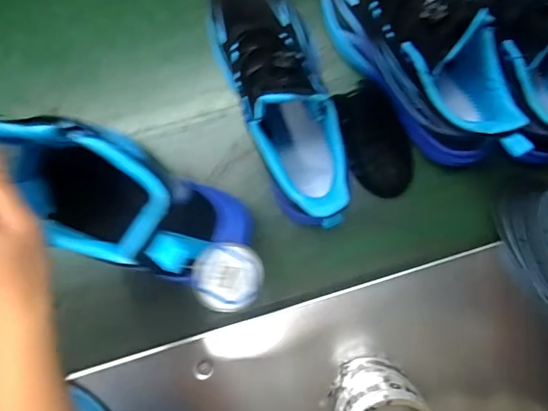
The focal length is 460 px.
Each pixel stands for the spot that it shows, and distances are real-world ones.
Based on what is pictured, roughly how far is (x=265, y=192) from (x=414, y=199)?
0.556 feet

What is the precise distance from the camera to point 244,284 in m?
0.35

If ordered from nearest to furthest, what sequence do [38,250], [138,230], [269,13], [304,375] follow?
[138,230]
[38,250]
[269,13]
[304,375]

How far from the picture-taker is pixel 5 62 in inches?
20.81

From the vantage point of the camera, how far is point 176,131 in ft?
1.66

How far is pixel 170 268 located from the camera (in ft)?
0.97

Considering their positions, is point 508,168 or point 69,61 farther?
point 69,61

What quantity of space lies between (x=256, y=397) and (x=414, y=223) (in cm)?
38.2

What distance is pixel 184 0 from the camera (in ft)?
1.67

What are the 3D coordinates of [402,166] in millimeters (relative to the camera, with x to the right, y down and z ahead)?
(136, -41, 468)

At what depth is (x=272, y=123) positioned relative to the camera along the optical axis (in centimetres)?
46.6

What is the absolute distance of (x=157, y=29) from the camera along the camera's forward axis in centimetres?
51.4

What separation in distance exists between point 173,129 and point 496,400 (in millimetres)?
478

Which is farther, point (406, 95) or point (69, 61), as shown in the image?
point (69, 61)

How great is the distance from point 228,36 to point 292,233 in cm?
21.1

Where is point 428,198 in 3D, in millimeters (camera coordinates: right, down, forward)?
(177, -9, 503)

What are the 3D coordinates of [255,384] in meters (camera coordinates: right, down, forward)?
(-0.024, 0.270, 0.711)

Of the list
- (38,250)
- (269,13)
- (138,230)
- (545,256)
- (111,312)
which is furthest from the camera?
(111,312)

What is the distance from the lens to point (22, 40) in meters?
0.53

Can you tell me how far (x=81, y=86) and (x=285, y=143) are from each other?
0.765ft

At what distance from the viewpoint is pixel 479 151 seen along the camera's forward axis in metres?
0.42

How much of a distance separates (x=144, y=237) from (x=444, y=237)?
339 mm

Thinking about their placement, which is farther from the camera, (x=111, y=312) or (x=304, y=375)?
(x=304, y=375)
